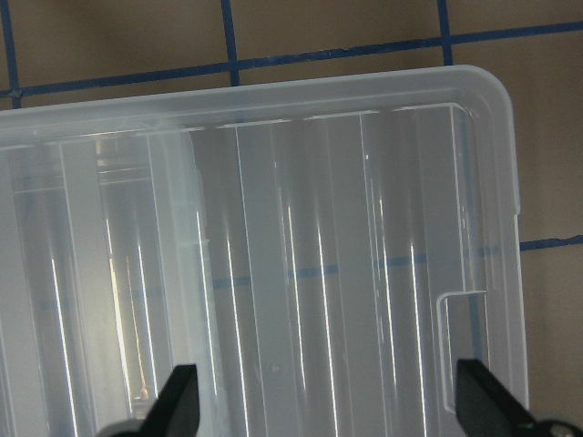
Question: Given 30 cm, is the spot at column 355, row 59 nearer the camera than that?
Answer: no

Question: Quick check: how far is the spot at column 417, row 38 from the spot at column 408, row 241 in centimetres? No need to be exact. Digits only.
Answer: 23

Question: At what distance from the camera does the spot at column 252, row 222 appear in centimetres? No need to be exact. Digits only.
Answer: 48

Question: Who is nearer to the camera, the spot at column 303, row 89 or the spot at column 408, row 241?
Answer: spot at column 303, row 89

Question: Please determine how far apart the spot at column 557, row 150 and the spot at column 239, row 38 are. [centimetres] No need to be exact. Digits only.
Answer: 38

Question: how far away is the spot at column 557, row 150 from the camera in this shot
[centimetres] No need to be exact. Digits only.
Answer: 48

